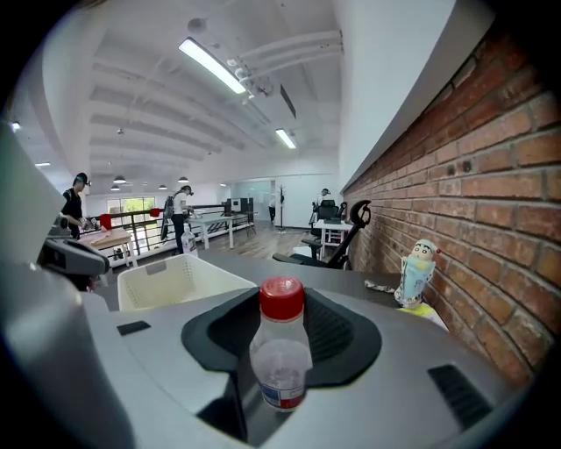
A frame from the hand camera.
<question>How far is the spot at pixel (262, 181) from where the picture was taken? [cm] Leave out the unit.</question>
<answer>537.0</answer>
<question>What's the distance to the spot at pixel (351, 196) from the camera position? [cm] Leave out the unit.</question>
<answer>236.1</answer>
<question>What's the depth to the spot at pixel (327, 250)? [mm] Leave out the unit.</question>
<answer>2844</answer>
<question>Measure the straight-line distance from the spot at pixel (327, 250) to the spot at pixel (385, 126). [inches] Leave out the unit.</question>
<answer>105.8</answer>
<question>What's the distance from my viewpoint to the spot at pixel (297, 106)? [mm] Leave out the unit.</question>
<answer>2322</answer>
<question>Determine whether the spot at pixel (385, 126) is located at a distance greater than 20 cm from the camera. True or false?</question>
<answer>True.</answer>
